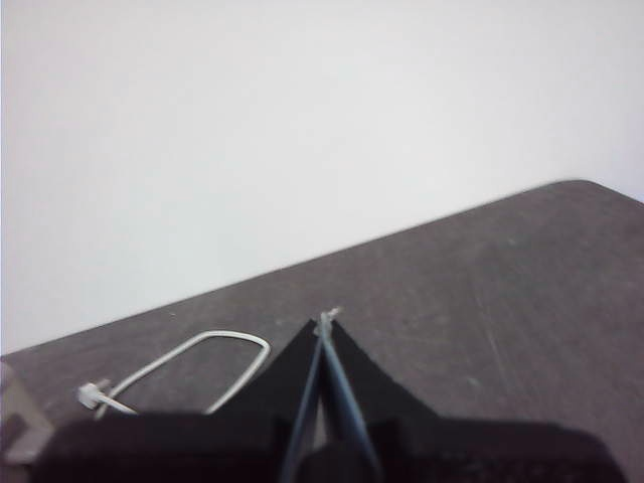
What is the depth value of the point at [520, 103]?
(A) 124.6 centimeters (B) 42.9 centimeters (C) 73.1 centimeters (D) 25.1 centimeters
C
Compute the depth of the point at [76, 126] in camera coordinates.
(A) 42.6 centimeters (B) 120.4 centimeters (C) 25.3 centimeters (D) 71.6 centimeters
D
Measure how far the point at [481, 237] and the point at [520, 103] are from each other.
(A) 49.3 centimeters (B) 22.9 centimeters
B
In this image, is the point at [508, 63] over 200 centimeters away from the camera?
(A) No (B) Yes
A
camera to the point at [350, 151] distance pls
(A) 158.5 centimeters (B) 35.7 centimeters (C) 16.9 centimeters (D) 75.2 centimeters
D
